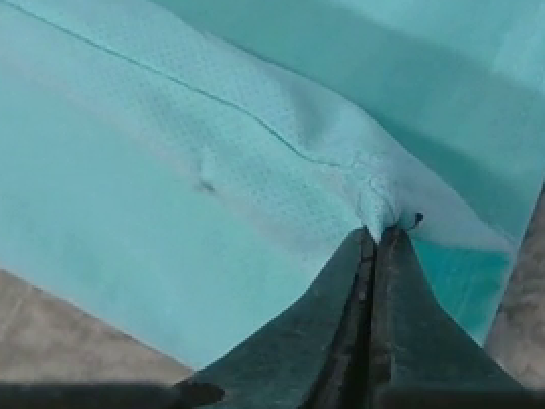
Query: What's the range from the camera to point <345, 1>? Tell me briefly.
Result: About 211 mm.
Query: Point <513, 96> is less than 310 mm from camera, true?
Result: Yes
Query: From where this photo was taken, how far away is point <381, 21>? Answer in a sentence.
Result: It's roughly 208 mm from the lens.
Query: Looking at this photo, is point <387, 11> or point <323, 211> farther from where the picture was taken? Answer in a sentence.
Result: It would be point <387, 11>.
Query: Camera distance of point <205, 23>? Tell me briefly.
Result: Somewhere near 227 mm.
